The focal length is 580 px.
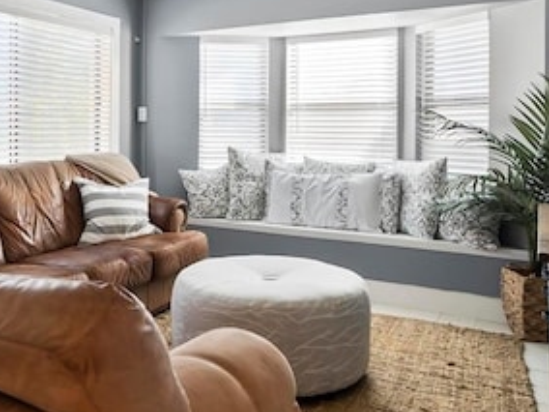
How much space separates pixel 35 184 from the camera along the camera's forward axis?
354 centimetres

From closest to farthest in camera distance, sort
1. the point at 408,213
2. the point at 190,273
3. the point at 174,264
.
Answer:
the point at 190,273, the point at 174,264, the point at 408,213

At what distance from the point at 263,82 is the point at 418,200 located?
1703mm

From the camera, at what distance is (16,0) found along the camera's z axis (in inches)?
144

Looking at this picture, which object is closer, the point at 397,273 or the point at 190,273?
the point at 190,273

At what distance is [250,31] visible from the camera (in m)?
4.85

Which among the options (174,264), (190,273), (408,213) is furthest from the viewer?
(408,213)

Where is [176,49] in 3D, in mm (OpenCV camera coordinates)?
(-883, -1413, 5068)

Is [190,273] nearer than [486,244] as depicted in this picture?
Yes

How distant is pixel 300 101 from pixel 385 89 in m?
0.70

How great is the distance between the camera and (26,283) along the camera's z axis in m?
0.85

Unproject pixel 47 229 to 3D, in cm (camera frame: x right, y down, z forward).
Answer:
(-143, 15, 348)

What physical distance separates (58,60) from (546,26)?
10.9 ft

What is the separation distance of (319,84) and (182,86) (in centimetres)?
119

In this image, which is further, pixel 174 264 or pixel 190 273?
pixel 174 264

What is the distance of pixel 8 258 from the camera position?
3212mm

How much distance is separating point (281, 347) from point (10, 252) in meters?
1.73

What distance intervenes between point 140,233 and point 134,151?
1515mm

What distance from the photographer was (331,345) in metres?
2.64

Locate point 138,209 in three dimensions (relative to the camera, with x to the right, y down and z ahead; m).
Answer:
(-0.93, 0.03, 3.87)

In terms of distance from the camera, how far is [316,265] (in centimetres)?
308

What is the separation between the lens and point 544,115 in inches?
148

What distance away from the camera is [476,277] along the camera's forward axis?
411 cm
